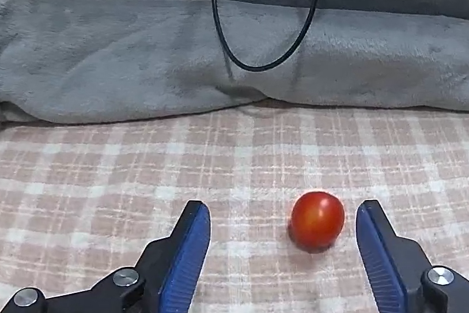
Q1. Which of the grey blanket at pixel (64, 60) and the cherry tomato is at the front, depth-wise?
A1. I'd say the cherry tomato.

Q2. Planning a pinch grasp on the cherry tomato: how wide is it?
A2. 30 mm or so.

